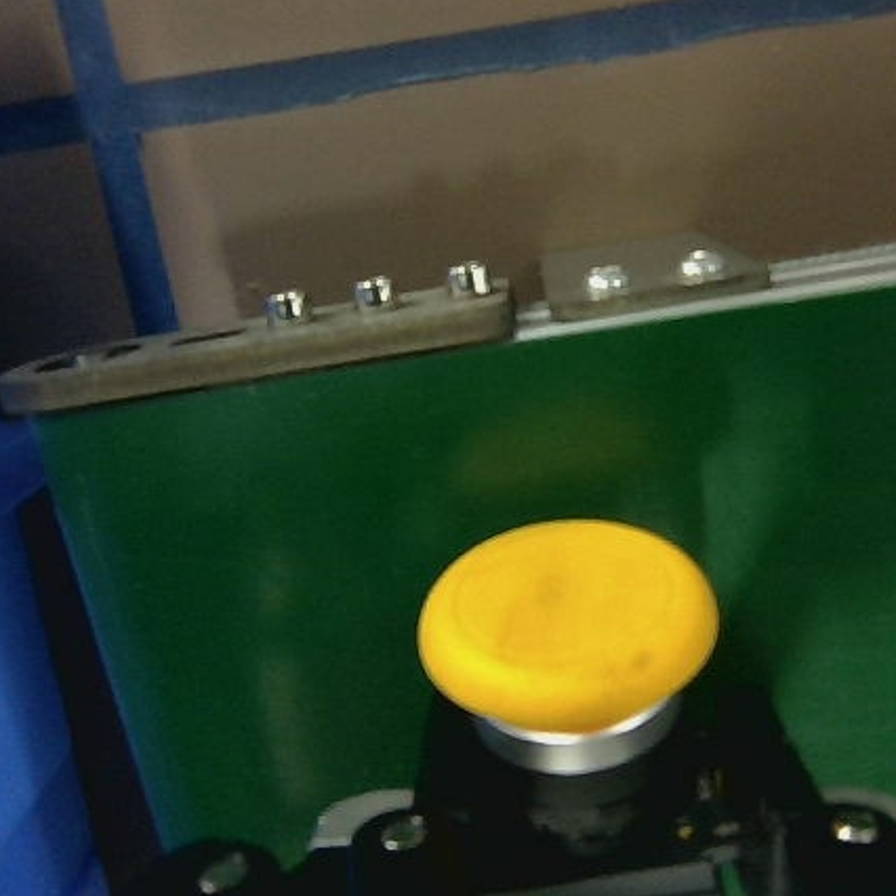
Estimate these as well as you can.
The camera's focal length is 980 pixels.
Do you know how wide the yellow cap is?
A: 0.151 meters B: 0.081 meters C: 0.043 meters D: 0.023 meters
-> C
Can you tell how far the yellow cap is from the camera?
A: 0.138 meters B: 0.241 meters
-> A
